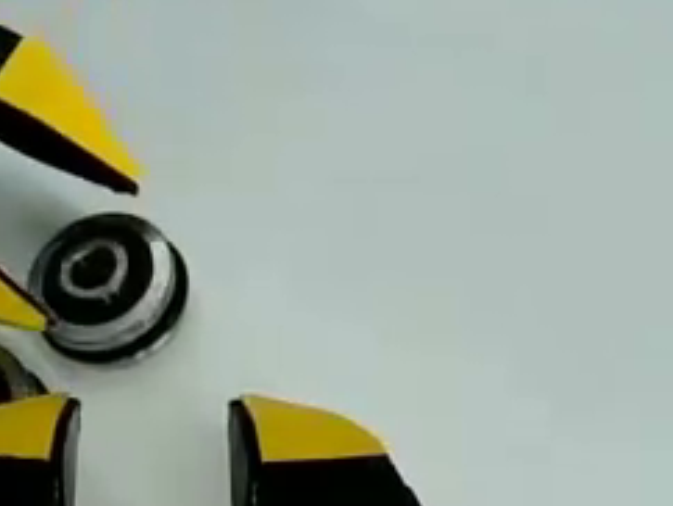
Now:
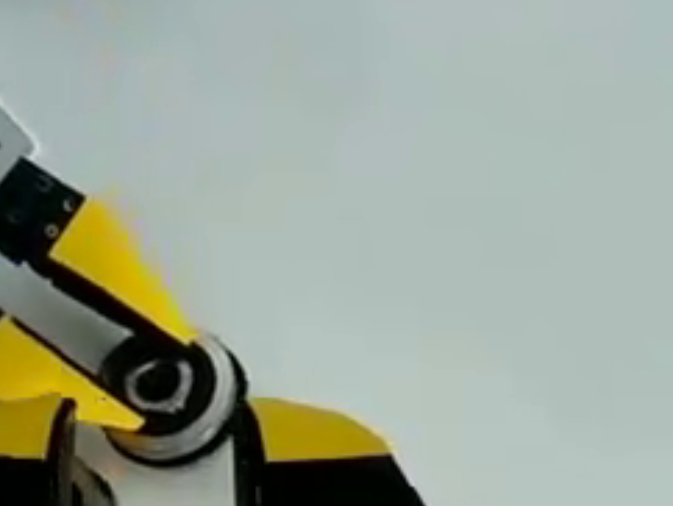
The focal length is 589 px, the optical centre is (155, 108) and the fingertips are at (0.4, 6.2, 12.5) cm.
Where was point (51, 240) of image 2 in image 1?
out of view
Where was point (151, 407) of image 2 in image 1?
[85, 295]
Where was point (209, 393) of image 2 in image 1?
[147, 279]
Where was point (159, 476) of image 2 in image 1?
[95, 376]
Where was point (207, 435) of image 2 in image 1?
[143, 325]
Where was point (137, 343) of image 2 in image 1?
[75, 230]
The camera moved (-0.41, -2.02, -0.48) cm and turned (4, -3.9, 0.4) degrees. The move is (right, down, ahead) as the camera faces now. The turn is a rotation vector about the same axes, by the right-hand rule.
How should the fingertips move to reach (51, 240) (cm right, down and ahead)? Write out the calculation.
Match in image 1: out of view, so can't triangulate
Estimated depth: about 15.5 cm
Right of the camera = (x - centre x) * depth / focal length = (51 - 155) * 15.5 / 589 = -2.7 cm
Down from the camera = (y - centre y) * depth / focal length = (240 - 108) * 15.5 / 589 = 3.5 cm
From the fingertips = (right, down, depth) - fingertips = (-2.7, 3.5, 15.5) - (0.4, 6.2, 12.5) = (-3.1, -2.7, 3.0) cm
Between the fingers? no
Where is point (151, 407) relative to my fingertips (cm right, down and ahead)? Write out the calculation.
Match in image 1: (85, 295)
Lens distortion: too large to triangulate
Estimated depth: about 14.7 cm
Right of the camera: about -0.1 cm
Down from the camera: about 8.2 cm
From the fingertips = (right, down, depth) - fingertips = (-0.1, 8.2, 14.7) - (0.4, 6.2, 12.5) = (-0.5, 2.0, 2.2) cm
Between the fingers? no
